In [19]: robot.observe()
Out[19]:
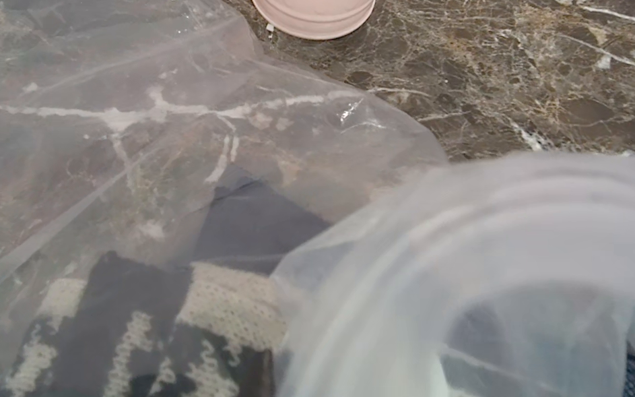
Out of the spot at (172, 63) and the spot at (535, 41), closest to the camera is the spot at (172, 63).
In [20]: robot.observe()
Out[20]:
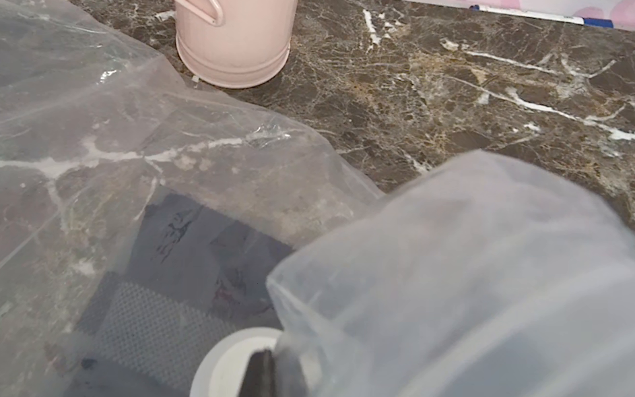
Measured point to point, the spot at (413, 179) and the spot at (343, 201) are 5.5 cm apart.
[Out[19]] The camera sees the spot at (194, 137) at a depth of 25.6 cm.
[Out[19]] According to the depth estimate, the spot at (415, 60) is 30.1 cm from the camera.
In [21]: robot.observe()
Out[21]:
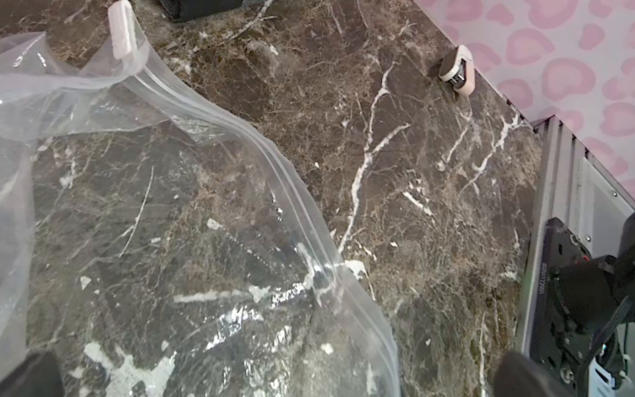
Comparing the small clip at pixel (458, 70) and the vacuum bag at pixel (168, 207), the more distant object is the small clip.
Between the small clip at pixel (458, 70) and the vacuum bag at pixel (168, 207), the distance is 42.3 cm.
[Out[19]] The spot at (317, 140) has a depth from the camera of 26.8 cm.
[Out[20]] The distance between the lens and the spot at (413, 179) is 33.0 cm.
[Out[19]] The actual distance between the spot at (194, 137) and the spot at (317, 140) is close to 7.3 cm.
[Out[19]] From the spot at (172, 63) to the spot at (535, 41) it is 25.3 cm.
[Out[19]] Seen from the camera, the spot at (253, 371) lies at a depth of 9.9 cm.
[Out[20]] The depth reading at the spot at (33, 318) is 24.5 cm.
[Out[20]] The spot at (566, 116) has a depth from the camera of 38.5 cm.
